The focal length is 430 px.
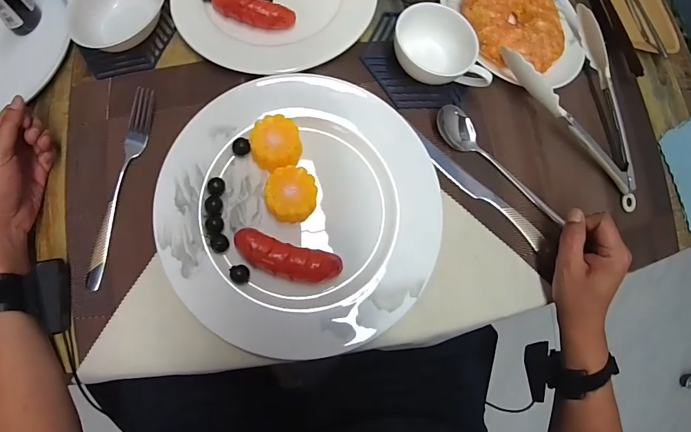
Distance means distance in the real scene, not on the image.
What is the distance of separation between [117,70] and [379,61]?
0.279 meters

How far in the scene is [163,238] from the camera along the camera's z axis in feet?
1.152

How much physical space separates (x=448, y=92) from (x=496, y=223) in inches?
5.65

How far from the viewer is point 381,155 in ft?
1.267

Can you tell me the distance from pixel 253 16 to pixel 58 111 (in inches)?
9.23

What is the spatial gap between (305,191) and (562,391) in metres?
0.349

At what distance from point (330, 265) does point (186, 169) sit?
6.10 inches

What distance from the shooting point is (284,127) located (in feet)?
1.179

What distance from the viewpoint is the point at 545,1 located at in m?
0.418

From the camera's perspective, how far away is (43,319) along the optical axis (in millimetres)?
310

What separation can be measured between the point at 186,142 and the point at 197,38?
0.375 ft

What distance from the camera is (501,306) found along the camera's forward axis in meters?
0.396

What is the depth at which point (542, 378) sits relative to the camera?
0.427 metres

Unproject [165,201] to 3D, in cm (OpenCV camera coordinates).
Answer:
(-16.1, -1.1, 35.8)

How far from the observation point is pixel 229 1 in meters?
0.382

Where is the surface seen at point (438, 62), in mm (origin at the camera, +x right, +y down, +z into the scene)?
(98, -158, 417)

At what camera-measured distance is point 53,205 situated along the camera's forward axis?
353 millimetres

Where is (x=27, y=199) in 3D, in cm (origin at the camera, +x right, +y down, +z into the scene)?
(-30.1, -0.9, 32.3)
